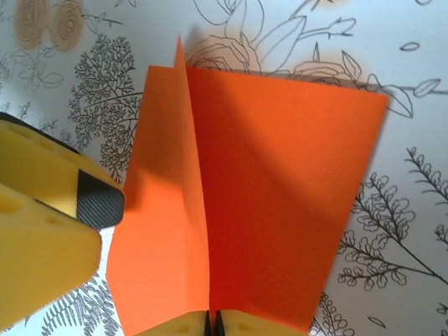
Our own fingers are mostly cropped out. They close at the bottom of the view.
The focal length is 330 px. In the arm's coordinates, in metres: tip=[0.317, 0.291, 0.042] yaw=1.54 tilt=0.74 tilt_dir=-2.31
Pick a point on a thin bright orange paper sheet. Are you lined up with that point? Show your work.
Thin bright orange paper sheet: pixel (247, 165)
Going straight down, the gripper lands at: (256, 302)
Offset right in the image ~ -0.001 m
Offset up in the image ~ 0.048 m
Image right, in the arm's axes = (cos(yaw), sin(yaw)) = (cos(1.54), sin(1.54)) = (0.031, 1.000)
Image up, in the arm's axes = (-sin(yaw), cos(yaw)) = (-1.000, 0.031)
Move = offset right * image right + offset up * image up = -0.001 * (0.031, 1.000) + 0.048 * (-1.000, 0.031) = (-0.048, 0.000) m
New position = tip + move = (0.317, 0.291) + (-0.048, 0.000) = (0.269, 0.291) m
Length of the move = sqrt((-0.048)**2 + 0.000**2) = 0.048 m
Lined up (within 0.02 m)? 0.048 >= 0.02, so no
